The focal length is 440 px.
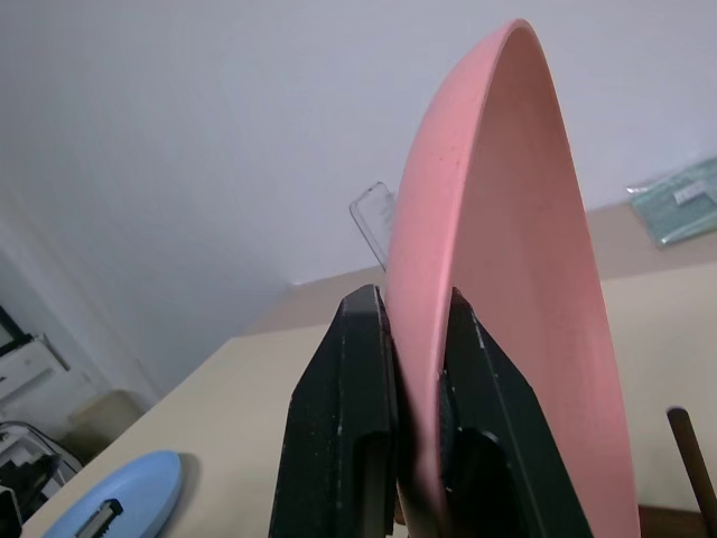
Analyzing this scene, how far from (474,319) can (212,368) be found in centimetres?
83.6

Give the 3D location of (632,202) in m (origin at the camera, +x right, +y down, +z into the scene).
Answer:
(0.359, -0.086, 0.565)

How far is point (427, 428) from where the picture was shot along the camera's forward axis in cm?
6.3

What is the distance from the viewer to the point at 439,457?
0.061 m

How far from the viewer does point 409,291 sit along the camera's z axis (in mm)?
70

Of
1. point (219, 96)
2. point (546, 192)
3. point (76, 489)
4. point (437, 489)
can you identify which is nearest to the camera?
point (437, 489)

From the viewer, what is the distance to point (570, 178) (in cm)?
19.0

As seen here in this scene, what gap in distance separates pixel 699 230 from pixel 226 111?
75.1 cm

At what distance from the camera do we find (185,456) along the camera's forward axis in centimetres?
58.9

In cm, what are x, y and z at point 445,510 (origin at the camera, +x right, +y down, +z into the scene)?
(1.3, 3.4, 6.1)

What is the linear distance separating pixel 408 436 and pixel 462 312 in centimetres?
2.1

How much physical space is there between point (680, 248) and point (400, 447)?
0.505 meters

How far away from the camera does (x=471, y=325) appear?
0.230 ft

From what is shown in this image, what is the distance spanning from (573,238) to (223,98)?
771 mm

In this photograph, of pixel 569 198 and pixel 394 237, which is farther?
pixel 569 198

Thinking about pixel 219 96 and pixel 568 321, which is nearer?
pixel 568 321

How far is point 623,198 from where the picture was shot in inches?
23.53

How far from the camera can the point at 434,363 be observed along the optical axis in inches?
2.52

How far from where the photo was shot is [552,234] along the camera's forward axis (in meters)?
0.194

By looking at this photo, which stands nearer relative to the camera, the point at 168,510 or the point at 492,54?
the point at 492,54

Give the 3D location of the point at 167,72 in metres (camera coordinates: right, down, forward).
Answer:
(-0.356, -0.378, 0.842)

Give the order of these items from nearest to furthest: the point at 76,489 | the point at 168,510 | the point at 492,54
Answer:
the point at 492,54 → the point at 168,510 → the point at 76,489

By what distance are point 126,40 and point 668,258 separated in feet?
3.138
